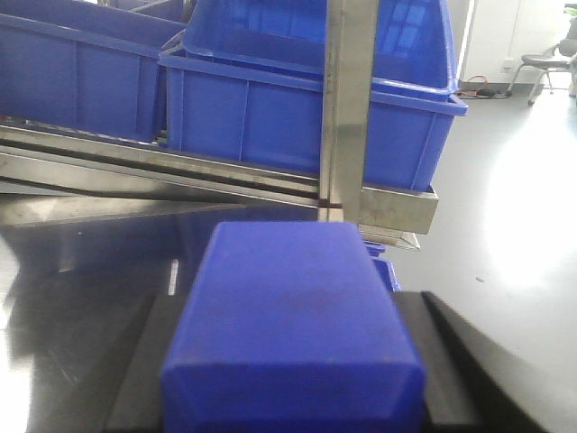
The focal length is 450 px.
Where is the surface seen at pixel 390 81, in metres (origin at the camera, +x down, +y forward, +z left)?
(-0.182, 0.677, -0.157)

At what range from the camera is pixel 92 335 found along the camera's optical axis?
1.366 feet

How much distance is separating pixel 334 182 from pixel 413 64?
40.7 centimetres

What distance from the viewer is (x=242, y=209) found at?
66.6 centimetres

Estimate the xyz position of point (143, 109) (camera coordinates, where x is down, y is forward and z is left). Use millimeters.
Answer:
(-158, 768, 247)

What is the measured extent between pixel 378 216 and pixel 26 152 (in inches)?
22.01

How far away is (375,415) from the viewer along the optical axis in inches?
2.76

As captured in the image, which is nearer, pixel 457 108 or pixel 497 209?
pixel 457 108

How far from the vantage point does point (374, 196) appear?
2.333 ft

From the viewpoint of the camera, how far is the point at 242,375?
6.9cm

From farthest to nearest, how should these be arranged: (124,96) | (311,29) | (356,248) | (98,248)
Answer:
(311,29) > (124,96) > (98,248) > (356,248)

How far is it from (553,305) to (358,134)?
1.307 metres

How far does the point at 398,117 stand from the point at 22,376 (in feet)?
1.871

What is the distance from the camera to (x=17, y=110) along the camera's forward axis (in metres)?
0.756

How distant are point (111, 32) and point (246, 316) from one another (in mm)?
915

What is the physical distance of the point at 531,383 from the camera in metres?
0.072

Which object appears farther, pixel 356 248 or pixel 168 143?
pixel 168 143

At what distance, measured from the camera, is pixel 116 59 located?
72.9cm

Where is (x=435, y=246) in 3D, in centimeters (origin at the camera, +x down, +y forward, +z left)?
(19.1, 188.7, -62.7)

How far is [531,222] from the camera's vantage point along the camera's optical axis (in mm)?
2079

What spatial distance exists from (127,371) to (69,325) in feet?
1.306

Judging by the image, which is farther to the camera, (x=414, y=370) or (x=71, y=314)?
(x=71, y=314)

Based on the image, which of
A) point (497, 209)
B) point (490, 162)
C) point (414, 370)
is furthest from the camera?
point (490, 162)
